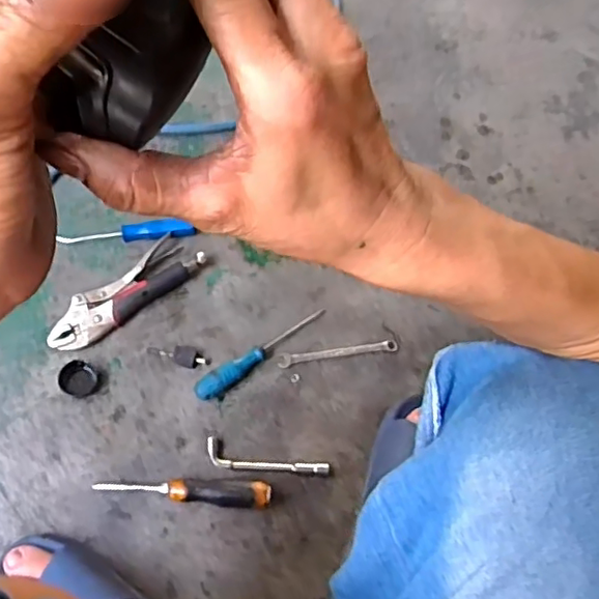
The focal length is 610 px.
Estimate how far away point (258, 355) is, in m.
0.769
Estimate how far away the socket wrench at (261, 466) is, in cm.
72.2
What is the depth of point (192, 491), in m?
0.683
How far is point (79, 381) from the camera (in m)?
0.737
